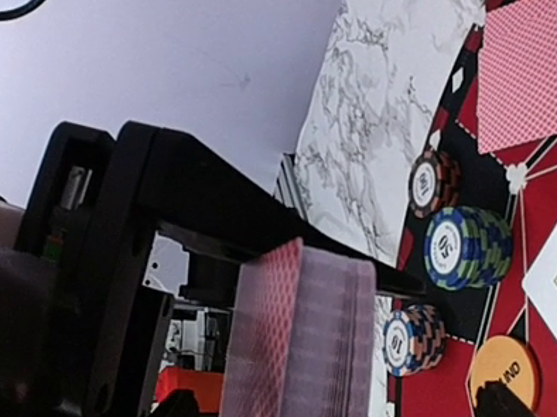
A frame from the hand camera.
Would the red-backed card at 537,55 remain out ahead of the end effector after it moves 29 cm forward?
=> no
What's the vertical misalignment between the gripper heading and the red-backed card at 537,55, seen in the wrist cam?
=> Estimate: 3.9 cm up.
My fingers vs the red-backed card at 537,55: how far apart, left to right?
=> Looks like 10.1 cm to the right.
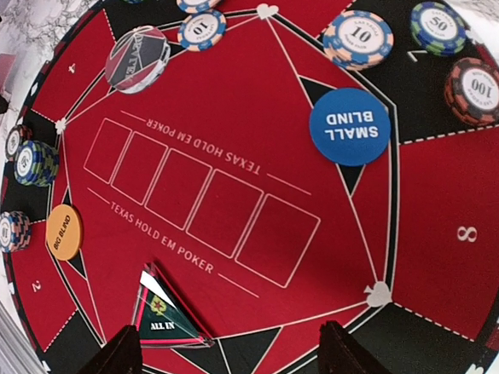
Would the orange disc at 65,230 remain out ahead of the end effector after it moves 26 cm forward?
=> no
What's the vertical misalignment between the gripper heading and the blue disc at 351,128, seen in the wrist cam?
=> Estimate: 5.2 cm up.
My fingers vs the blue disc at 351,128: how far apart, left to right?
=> Looks like 7.1 cm to the right.
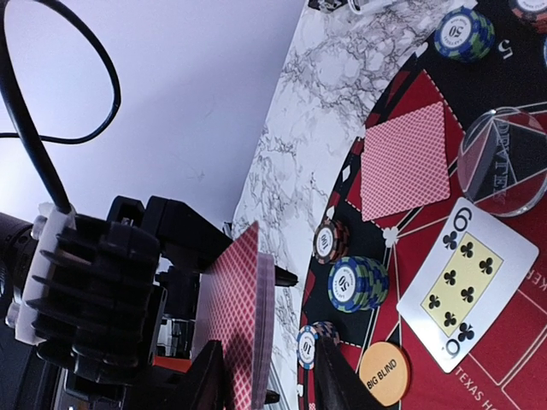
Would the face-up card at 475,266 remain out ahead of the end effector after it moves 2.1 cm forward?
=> yes
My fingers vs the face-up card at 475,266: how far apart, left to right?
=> Looks like 11.7 cm to the right.
